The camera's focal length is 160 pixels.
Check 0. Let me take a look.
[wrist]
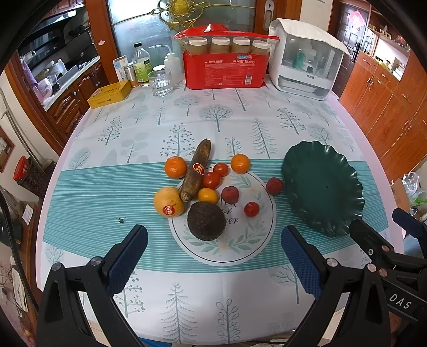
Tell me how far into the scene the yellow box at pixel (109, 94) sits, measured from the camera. 48.3cm.
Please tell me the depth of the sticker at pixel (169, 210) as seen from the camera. 26.4cm.
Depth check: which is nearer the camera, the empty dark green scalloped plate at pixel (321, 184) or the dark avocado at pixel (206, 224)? The dark avocado.
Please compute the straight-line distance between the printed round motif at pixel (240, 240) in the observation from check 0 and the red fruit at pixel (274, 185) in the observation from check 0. 12.1cm.
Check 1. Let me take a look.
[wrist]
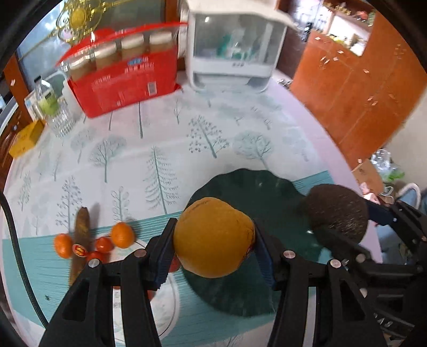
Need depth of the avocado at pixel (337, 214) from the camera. 10.0cm.
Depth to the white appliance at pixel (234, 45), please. 32.1cm.
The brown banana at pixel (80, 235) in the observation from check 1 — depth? 19.0cm.
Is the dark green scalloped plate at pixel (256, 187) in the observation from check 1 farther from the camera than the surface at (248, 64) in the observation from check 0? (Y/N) N.
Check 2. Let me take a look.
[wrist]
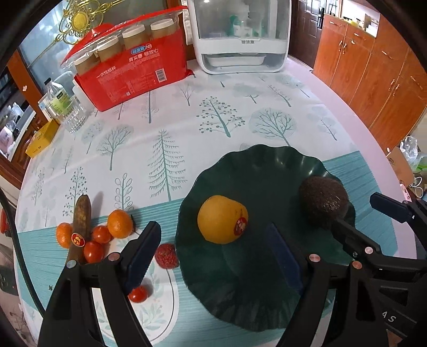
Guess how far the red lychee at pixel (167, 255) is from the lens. 17.0cm.
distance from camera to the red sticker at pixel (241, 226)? 16.2cm.
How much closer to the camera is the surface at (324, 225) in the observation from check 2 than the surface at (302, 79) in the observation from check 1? 140.3cm.
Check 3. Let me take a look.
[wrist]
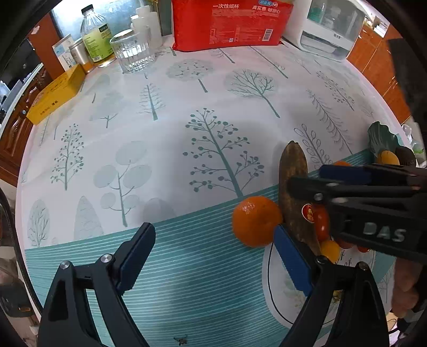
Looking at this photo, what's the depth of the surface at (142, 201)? 16.6cm.
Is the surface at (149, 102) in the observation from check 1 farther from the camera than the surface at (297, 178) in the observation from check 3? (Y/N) Y.
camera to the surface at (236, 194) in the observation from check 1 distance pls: 27.5cm.
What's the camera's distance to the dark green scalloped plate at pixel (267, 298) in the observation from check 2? 14.8cm.
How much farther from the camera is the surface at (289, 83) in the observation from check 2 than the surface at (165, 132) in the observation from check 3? 15.6cm.
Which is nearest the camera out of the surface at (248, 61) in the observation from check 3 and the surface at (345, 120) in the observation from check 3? The surface at (345, 120) in the observation from check 3.
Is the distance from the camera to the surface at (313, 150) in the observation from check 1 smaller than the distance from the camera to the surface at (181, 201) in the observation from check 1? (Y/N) N.
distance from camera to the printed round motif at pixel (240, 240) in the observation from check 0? 27.6cm.
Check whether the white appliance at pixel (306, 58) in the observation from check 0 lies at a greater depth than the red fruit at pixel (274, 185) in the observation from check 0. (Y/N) Y.
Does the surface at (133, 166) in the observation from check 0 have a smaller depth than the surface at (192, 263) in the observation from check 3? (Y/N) N.
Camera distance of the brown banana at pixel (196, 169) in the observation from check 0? 31.1cm.
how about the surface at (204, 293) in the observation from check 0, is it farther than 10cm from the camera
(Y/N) Y.
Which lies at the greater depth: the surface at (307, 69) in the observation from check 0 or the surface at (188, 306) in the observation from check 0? The surface at (307, 69) in the observation from check 0.
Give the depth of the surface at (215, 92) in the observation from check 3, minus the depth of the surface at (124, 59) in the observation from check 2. -4.0cm.
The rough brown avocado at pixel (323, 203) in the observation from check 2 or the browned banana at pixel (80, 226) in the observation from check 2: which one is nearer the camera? The rough brown avocado.
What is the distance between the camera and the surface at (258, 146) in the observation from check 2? 22.4cm.
